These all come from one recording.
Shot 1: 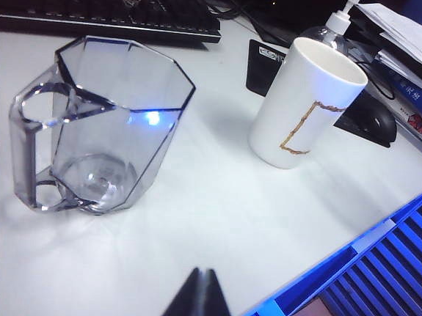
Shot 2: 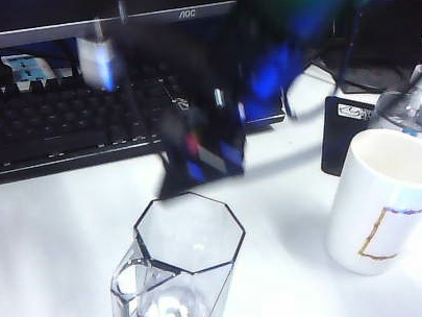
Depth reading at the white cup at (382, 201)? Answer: 401 mm
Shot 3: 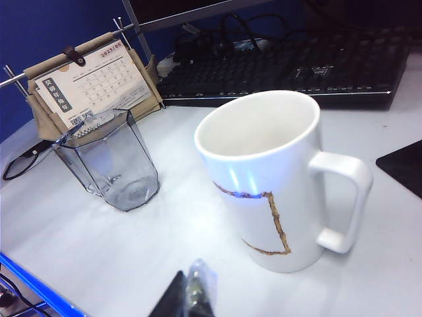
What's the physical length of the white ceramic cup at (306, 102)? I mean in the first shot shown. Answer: 141 mm
